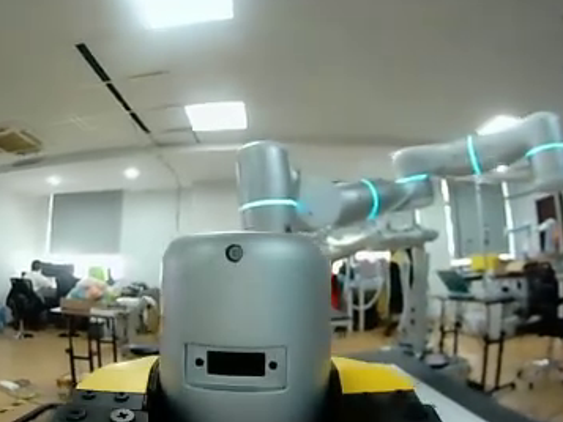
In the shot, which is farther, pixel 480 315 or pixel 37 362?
pixel 480 315

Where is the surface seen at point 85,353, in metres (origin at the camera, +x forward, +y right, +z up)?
(2.948, -2.102, -1.566)

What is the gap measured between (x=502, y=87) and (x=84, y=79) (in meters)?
4.093

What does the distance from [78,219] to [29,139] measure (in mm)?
2141

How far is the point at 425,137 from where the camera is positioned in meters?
4.201

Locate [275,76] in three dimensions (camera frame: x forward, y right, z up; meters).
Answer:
(2.806, -0.039, 1.199)

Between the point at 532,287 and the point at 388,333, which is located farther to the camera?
the point at 388,333

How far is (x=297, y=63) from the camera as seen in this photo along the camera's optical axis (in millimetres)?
2627

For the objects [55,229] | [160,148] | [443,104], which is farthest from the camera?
[55,229]

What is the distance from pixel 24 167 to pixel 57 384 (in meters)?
3.327

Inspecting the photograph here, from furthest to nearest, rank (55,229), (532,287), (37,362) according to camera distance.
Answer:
(55,229)
(37,362)
(532,287)

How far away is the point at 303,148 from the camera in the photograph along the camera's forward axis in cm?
430.5

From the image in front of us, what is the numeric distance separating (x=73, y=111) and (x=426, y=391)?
142.35 inches

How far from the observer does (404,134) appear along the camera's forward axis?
4.108 meters

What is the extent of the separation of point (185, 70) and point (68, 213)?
13.152ft

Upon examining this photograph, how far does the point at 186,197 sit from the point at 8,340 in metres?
3.615

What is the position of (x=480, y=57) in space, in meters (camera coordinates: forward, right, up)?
(2.375, 1.804, 1.365)

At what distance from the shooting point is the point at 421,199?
0.836 metres

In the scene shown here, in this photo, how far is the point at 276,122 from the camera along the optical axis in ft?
12.130

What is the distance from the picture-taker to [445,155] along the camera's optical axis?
2.539 ft

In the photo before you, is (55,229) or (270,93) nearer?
(270,93)

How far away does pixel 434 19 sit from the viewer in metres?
2.004

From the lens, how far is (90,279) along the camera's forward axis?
6.671ft
